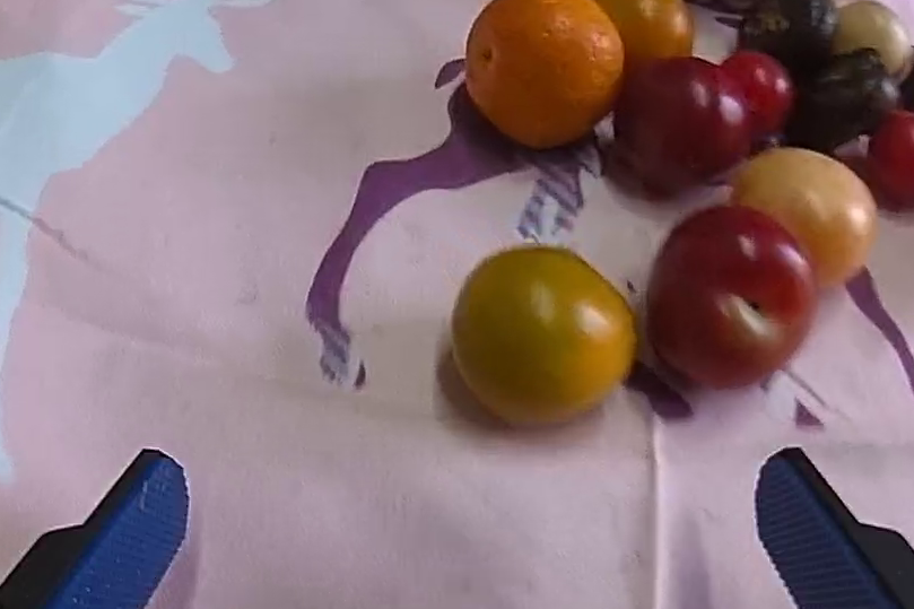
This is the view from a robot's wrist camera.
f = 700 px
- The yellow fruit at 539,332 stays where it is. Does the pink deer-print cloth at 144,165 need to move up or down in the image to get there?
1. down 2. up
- 1. down
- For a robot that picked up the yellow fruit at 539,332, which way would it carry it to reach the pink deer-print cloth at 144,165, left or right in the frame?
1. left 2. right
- 1. left
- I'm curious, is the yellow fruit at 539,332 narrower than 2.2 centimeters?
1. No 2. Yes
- 1. No
